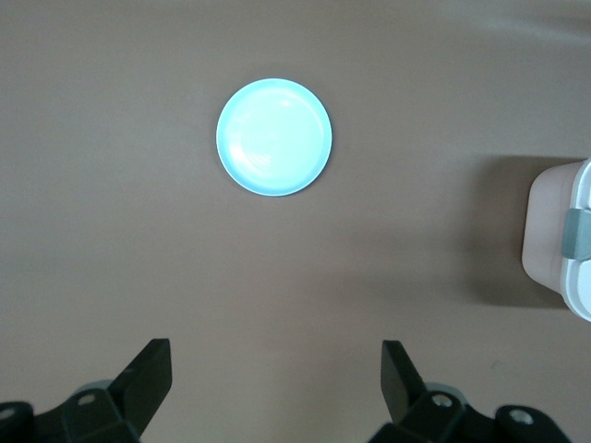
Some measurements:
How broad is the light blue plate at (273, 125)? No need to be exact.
My estimate is 7 in.
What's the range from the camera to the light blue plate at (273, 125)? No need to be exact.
Roughly 23 in from the viewpoint.
